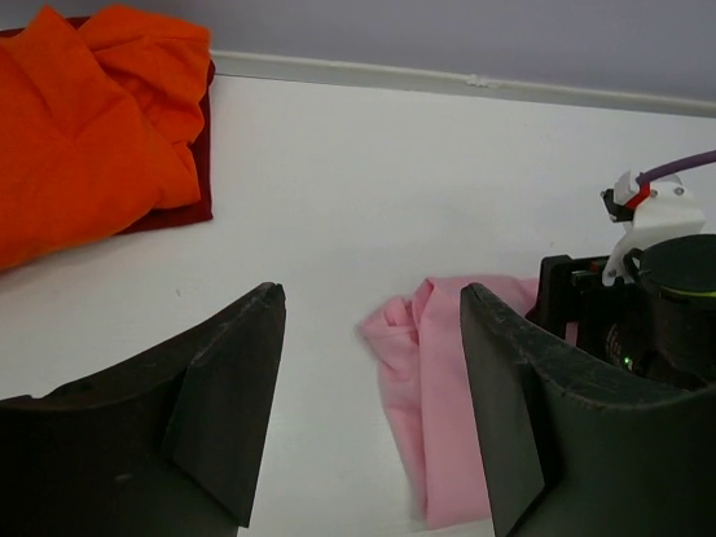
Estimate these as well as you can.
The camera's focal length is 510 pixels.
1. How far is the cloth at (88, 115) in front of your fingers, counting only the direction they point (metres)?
Roughly 0.261 metres ahead of the tips.
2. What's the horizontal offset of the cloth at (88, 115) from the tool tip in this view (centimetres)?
24.8 centimetres to the left, more or less.
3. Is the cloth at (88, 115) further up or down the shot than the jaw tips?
The cloth at (88, 115) is further up in the shot.
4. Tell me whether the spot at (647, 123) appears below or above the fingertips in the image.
In the image, the spot at (647, 123) is above the fingertips.
